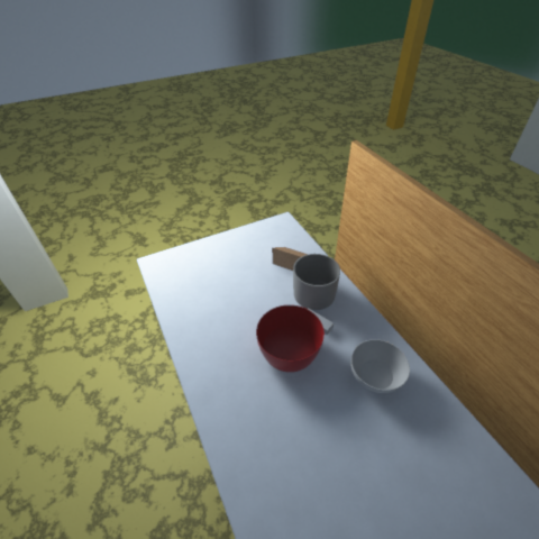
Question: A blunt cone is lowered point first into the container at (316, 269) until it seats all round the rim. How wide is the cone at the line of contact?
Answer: ~4.5 inches

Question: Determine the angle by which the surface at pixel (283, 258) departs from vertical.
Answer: ~1°

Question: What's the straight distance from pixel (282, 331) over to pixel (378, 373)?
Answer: ~9.8 inches

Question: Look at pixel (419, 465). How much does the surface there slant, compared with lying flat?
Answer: ~0°

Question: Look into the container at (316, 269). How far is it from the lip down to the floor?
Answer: ~3.6 inches

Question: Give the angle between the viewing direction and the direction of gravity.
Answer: ~45°

